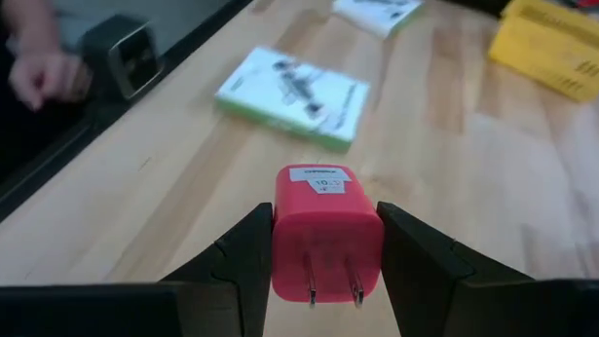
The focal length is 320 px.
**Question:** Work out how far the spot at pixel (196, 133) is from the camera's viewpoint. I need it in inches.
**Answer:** 9.5 inches

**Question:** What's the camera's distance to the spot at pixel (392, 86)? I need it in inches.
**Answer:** 12.9 inches

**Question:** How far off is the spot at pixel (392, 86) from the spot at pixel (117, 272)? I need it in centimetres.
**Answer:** 28.7 centimetres

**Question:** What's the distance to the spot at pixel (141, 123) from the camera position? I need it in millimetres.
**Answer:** 238 millimetres

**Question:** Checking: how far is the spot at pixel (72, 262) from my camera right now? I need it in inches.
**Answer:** 6.8 inches

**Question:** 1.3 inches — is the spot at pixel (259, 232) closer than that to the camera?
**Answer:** no

